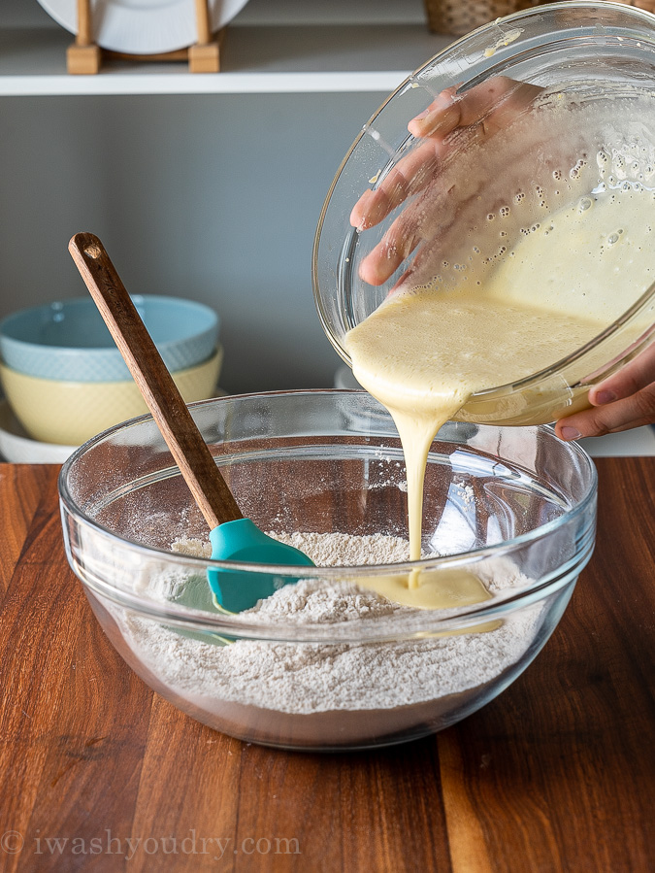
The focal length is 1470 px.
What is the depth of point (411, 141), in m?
0.88
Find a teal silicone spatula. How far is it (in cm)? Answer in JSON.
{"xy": [184, 440], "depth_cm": 78.9}
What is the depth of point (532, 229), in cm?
86.5
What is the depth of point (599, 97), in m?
0.85
